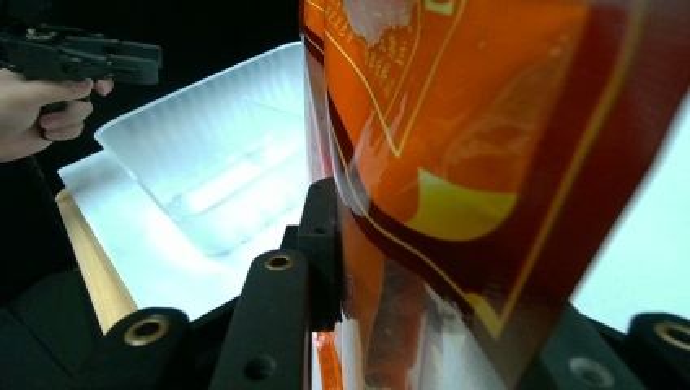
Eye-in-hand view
farther object (point column 288, row 116 | point column 82, row 179): Point column 82, row 179
distance from camera to the bin seen at column 212, row 163: 39 centimetres
camera depth of point column 293, row 111: 43 centimetres
d(point column 604, row 285, the bin seen at column 212, row 163): 36 centimetres
closest to lens, point column 314, row 202 or point column 279, row 301: Point column 279, row 301
